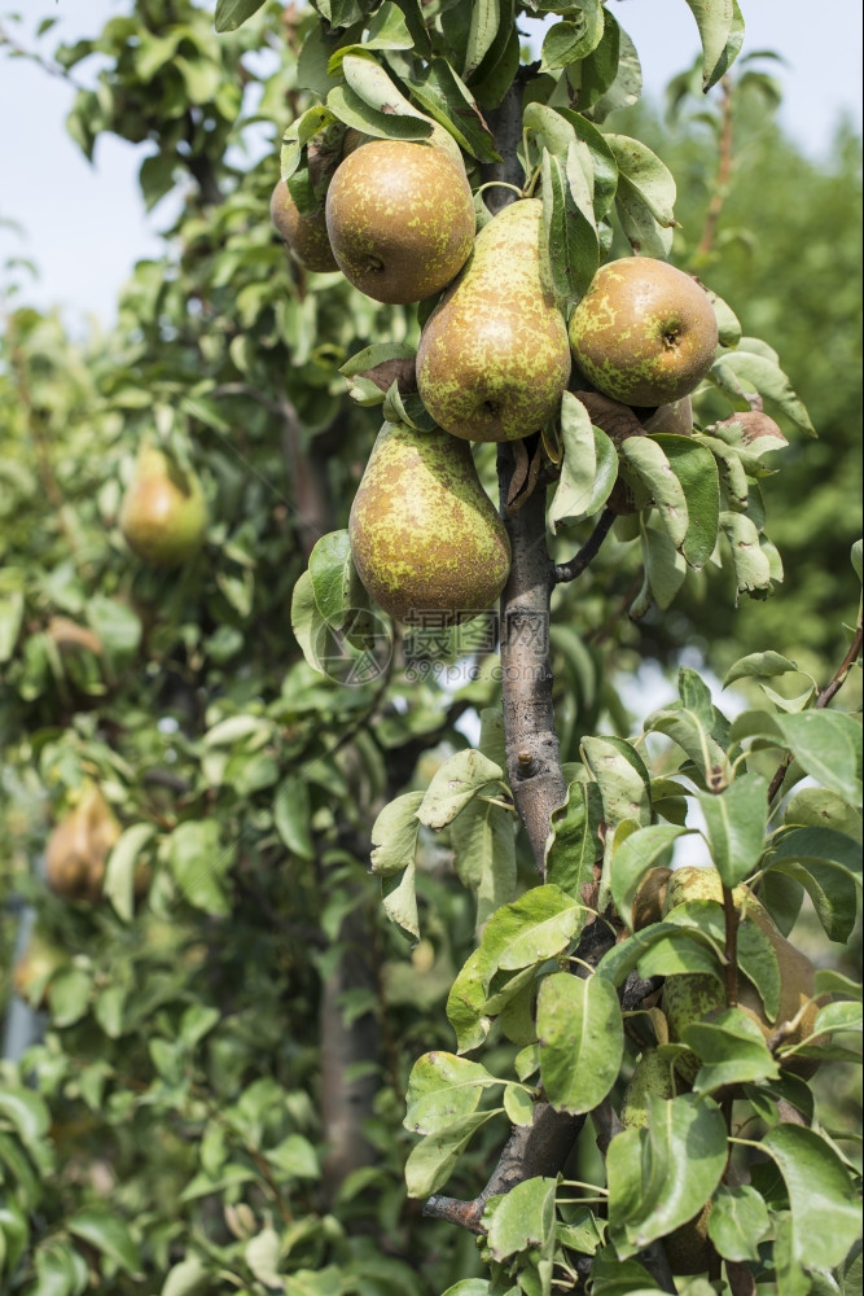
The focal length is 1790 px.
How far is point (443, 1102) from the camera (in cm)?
80.4
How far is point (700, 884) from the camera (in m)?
0.822
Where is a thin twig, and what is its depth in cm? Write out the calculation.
Position in the image: (720, 174)
Edges: (706, 255), (729, 78)
Apparent span = √((729 − 706)² + (255 − 78)²) = 178 px
True span ≈ 15.9 cm
Distance = focal length × true span / apparent span = 1790 × 15.9 / 178 = 159.9 cm
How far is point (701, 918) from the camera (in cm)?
74.8
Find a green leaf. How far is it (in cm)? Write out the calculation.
Position in the image: (663, 1170)
Edges: (617, 1248), (707, 1098)
Apparent span = √((707 − 617)² + (1248 − 1098)²) = 175 px
True span ≈ 7.0 cm
Distance = focal length × true span / apparent span = 1790 × 7.0 / 175 = 71.6 cm
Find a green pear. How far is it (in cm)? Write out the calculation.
Position in the image: (498, 338)
Edges: (479, 439), (521, 201)
Apparent span = √((521 − 479)² + (439 − 201)²) = 242 px
True span ≈ 11.1 cm
Distance = focal length × true span / apparent span = 1790 × 11.1 / 242 = 82.1 cm
